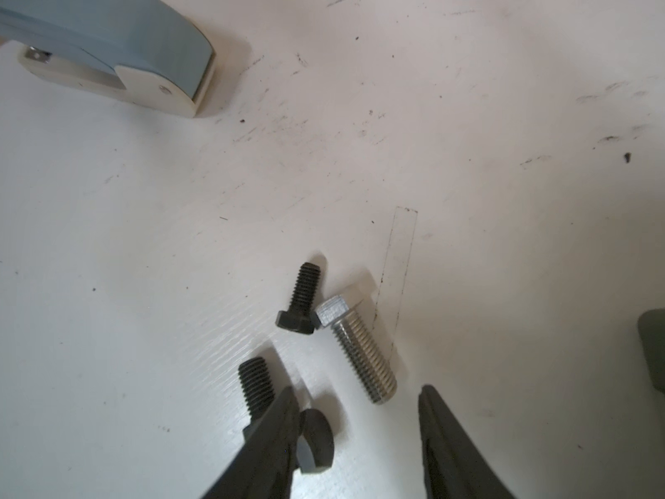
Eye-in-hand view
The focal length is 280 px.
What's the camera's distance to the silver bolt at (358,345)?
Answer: Approximately 128 millimetres.
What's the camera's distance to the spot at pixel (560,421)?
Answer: Approximately 118 millimetres.
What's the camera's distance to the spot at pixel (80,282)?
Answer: Approximately 182 millimetres.
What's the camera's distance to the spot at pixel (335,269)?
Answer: Approximately 151 millimetres.
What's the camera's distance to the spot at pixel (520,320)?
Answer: Approximately 129 millimetres.
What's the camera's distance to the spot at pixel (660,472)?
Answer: Approximately 107 millimetres.
